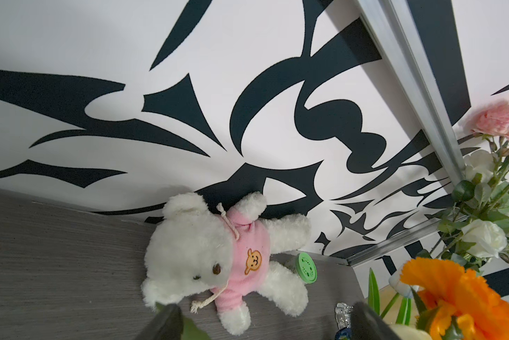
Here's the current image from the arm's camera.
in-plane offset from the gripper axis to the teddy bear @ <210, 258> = 6.8 cm left, 13.5 cm down.
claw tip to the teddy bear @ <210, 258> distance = 23.1 cm.
